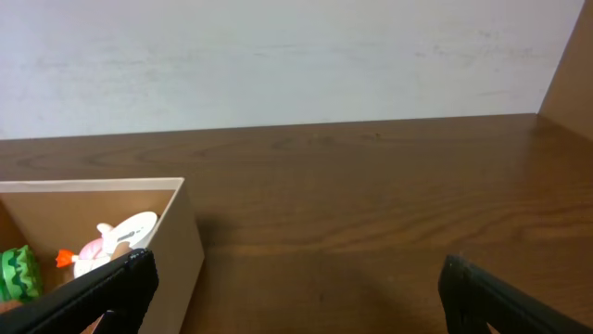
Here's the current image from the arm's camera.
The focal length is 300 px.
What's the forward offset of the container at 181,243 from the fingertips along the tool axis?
5.3 in
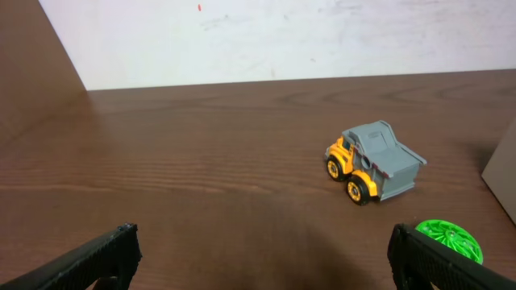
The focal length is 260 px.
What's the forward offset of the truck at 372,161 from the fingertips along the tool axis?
6.3 in
